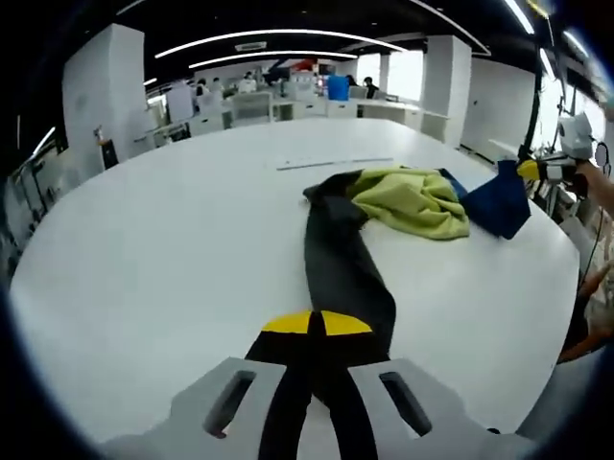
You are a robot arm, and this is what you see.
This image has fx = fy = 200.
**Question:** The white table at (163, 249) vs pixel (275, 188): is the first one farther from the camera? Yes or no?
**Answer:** no

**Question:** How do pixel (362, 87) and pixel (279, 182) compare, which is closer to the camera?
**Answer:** pixel (279, 182)

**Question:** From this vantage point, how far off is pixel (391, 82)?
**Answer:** 4538 mm

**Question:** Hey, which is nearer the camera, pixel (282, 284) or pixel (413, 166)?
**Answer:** pixel (282, 284)

